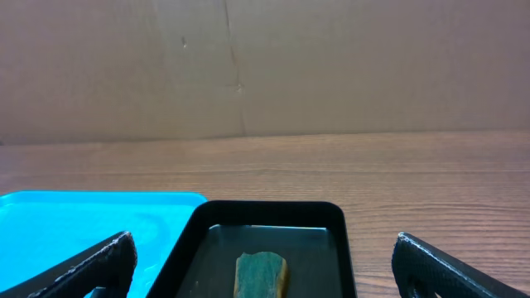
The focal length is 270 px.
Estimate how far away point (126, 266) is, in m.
0.09
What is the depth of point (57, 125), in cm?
72.2
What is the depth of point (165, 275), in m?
0.27
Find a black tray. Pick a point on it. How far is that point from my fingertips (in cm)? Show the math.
Where the fingertips would meet: pixel (262, 246), depth ~ 9.5 cm
Black tray: pixel (225, 232), depth ~ 35.8 cm
Forward = object depth - fingertip depth = 35.8 - 9.5 = 26.3 cm
Right of the fingertips ~ -4.9 cm
Down from the fingertips ~ 7.8 cm
Distance = sqrt(forward**2 + right**2 + down**2) = sqrt(26.3**2 + (-4.9)**2 + 7.8**2) = 27.9 cm
